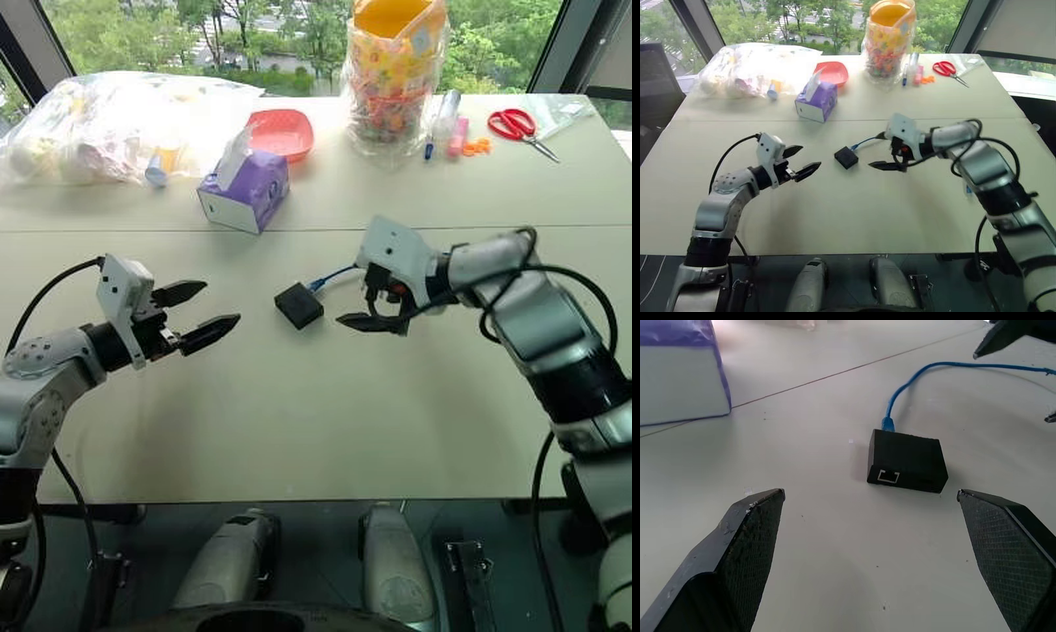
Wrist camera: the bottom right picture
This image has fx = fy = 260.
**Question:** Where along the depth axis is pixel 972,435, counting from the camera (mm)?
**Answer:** ~243 mm.

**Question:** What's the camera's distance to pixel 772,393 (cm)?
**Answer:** ~25.3 cm.

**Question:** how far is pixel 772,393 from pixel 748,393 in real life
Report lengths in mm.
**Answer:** ~22 mm.

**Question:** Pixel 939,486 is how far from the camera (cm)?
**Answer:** ~18.3 cm.

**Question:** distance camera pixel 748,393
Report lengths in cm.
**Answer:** ~24.6 cm.

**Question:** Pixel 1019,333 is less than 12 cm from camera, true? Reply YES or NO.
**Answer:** NO.

